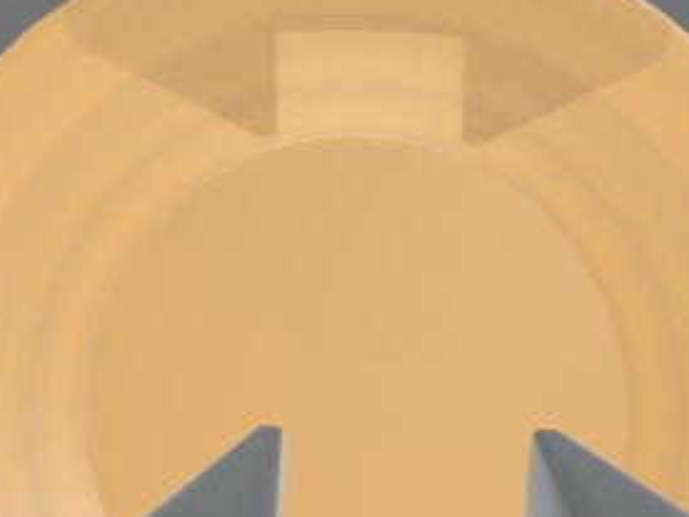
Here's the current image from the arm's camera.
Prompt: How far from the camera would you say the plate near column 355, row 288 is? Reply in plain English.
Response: Depth: 8.1 in.

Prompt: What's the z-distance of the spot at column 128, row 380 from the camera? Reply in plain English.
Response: That's 8.0 in.

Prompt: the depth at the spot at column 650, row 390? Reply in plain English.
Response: I'd estimate 8.0 in.

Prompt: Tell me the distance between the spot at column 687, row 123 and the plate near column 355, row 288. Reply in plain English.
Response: About 2.6 in.

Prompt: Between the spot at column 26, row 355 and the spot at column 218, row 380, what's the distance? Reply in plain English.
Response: I'd say 1.3 in.

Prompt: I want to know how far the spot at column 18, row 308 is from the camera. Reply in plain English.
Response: 7.8 in, roughly.

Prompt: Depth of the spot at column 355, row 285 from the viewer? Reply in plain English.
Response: Close to 8.2 in.

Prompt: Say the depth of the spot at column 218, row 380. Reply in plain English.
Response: Around 8.0 in.

